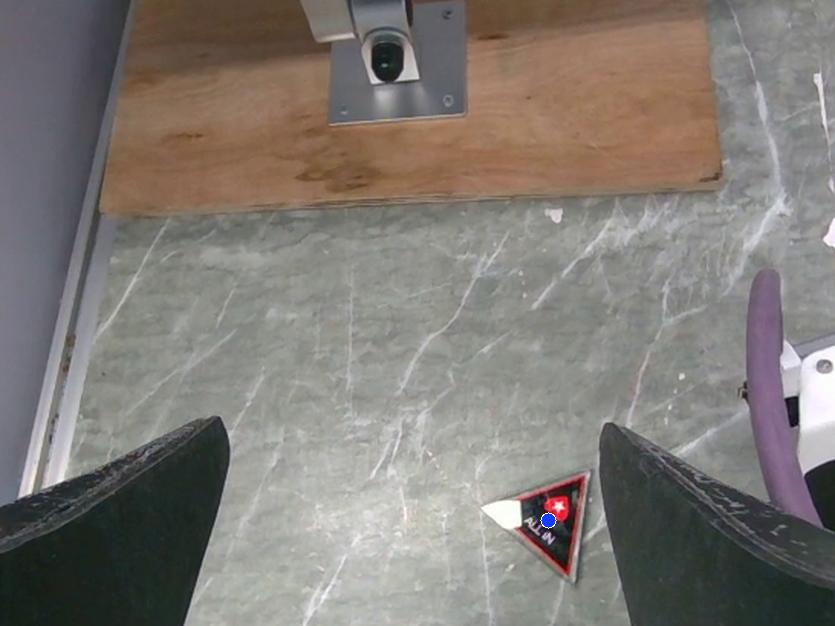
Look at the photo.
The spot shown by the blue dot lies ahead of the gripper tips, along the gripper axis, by 9 cm.
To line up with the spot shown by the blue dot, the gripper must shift right.
